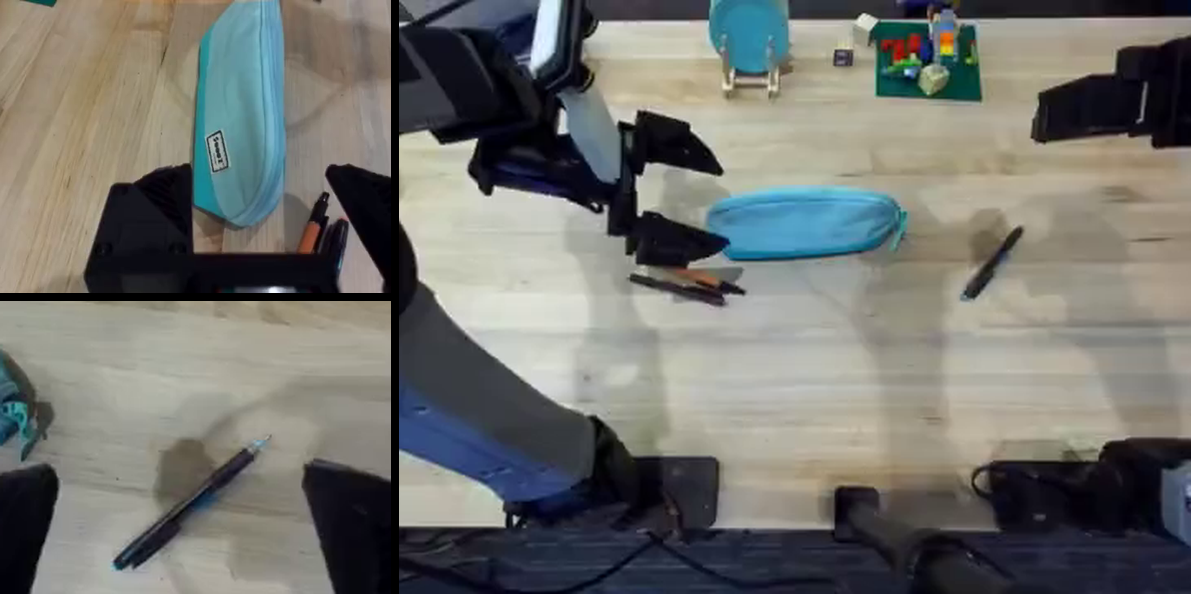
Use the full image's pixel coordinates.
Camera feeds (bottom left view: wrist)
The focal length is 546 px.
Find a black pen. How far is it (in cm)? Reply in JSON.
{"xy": [190, 505], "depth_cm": 39.1}
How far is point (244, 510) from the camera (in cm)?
39.2
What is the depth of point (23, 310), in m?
0.41
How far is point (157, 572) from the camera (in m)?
0.40
